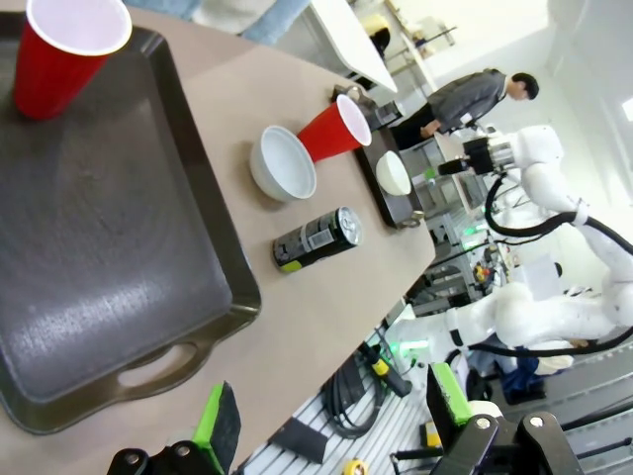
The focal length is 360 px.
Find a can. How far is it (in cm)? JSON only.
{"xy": [332, 233], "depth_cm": 41.6}
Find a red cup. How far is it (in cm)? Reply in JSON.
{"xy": [339, 129], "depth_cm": 54.8}
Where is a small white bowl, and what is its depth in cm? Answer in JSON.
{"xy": [275, 147], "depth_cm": 53.0}
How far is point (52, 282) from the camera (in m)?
0.242
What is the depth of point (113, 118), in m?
0.337
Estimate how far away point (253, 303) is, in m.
0.403
